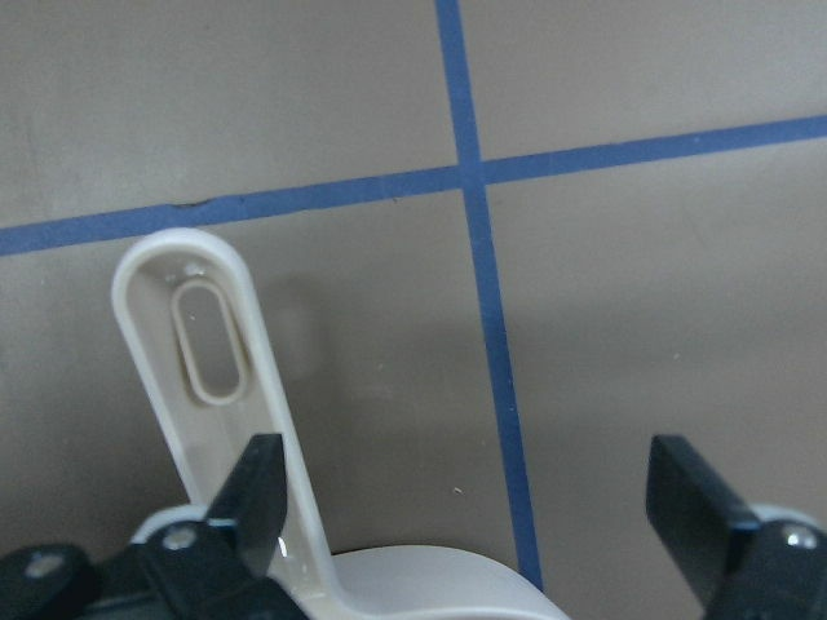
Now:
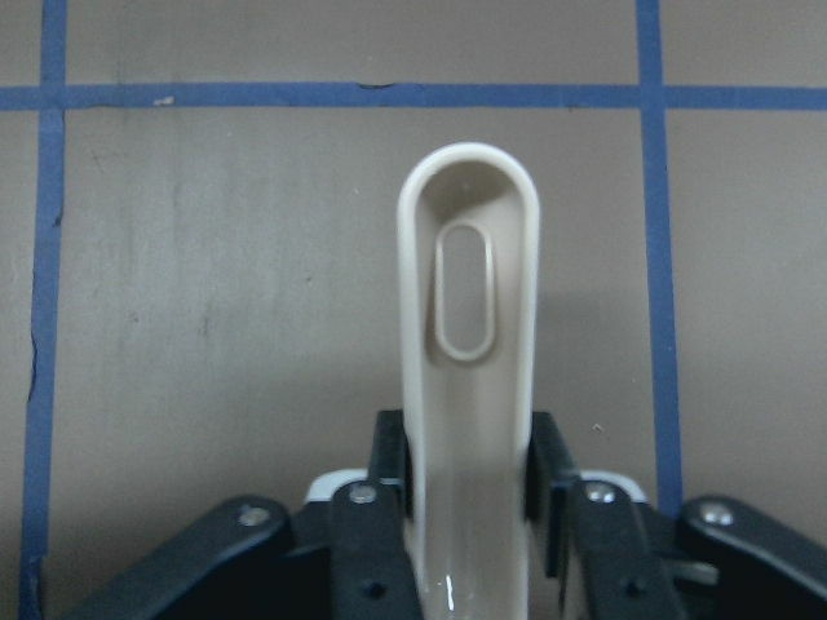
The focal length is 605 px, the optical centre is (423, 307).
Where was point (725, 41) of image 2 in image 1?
[535, 107]
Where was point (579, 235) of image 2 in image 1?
[420, 322]
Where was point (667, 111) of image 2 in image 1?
[488, 187]
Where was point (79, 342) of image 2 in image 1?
out of view
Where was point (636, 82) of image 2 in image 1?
[455, 162]
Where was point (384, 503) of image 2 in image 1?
on the gripper
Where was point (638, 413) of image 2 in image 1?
[492, 471]
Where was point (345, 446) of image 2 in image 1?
hidden
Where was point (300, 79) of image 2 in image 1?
[107, 208]
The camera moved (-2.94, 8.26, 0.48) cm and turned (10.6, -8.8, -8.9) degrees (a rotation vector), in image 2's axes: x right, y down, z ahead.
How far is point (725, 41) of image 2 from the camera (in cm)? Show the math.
Same point in image 1: (535, 107)
Lens distortion: small
With the camera's turn undone = (535, 107) rotated by (-10.6, 8.8, 8.9) degrees = (650, 246)
Parallax in y = 246 − 41 = 205 px
Pixels from centre = 246 − 307 = -61 px
Depth = (focal length × move down − pixels from centre × move ahead) / parallax = (605 × 8.26 − (-61) × 0.48) / 205 = (4997.3 − (-29.28)) / 205 = 5026.58 / 205 = 24.5 cm
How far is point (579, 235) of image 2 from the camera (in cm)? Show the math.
Same point in image 1: (420, 322)
Lens distortion: small
With the camera's turn undone = (420, 322) rotated by (-10.6, 8.8, 8.9) degrees = (503, 443)
Parallax in y = 443 − 235 = 208 px
Pixels from centre = 443 − 307 = 136 px
Depth = (focal length × move down − pixels from centre × move ahead) / parallax = (605 × 8.26 − 136 × 0.48) / 208 = (4997.3 − 65.28) / 208 = 4932.02 / 208 = 23.7 cm
